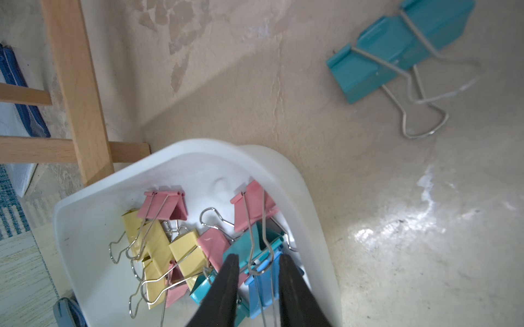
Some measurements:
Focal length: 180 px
Copying the photo's arrangement of the pink clip located at (173, 211) and the blue clip located at (401, 40) onto a shelf, which side would the pink clip located at (173, 211) occupy, left or right?
Options: right | left
left

A tight bounding box around the blue clip located at (401, 40) must grow to also include the pink clip located at (173, 211). Which side edge has to be pushed outward, the right or left one?
Options: left | right
left

If the camera's near clipping plane were pushed steadily outward, which of the blue clip located at (401, 40) or the pink clip located at (173, 211) would get clipped first?
Options: the blue clip | the pink clip
the blue clip

Turn the image upside down: which of the blue clip located at (401, 40) or the pink clip located at (173, 211) would now appear lower?
Options: the blue clip | the pink clip
the blue clip

Moving straight at a fixed speed, which of the pink clip located at (173, 211) or the blue clip located at (401, 40) would take the camera more seconds to touch?
Options: the blue clip | the pink clip
the pink clip

